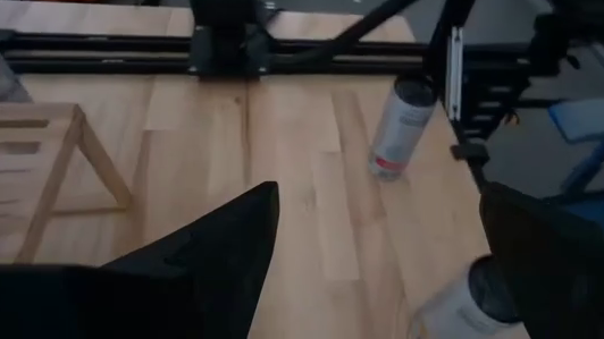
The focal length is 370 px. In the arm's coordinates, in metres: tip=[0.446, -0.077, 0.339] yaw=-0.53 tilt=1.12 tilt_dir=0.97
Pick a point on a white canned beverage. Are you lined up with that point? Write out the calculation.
White canned beverage: pixel (411, 99)
Where the gripper would land if lowered vertically: below the image
Gap right in the image ≈ 0.080 m
Gap up in the image ≈ 0.257 m
Image right, in the arm's axes = (cos(yaw), sin(yaw)) = (cos(-0.53), sin(-0.53)) = (0.863, -0.506)
Image up, in the arm's axes = (-sin(yaw), cos(yaw)) = (0.506, 0.863)
Move = gap right × image right + gap up × image up = 0.080 × (0.863, -0.506) + 0.257 × (0.506, 0.863) = (0.199, 0.181) m
Target = tip + move = (0.446, -0.077) + (0.199, 0.181) = (0.645, 0.104) m
Length of the move = √(0.199² + 0.181²) = 0.269 m
Lined up (within 0.02 m)? 0.269 ≥ 0.02, so no
